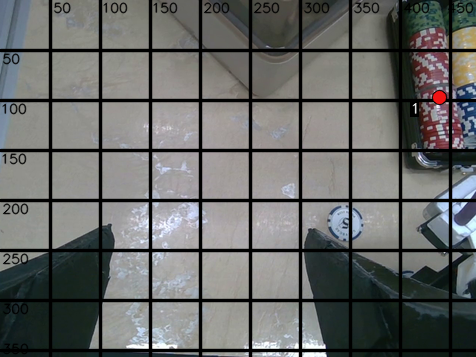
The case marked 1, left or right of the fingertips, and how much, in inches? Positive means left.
-9.3

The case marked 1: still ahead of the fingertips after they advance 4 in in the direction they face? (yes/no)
yes

